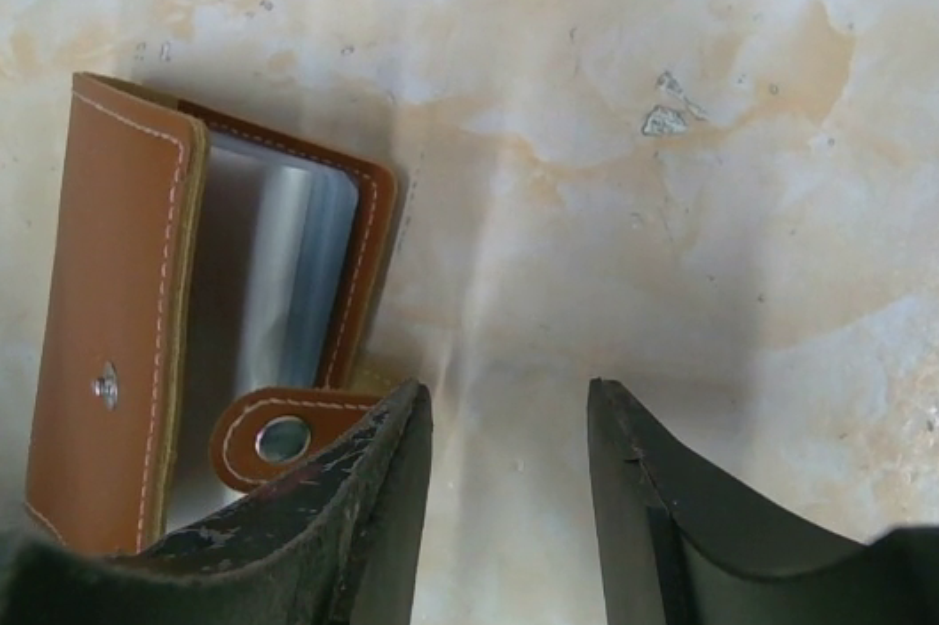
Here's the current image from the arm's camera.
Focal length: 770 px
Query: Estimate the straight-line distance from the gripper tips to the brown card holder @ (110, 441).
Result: 2.9 inches.
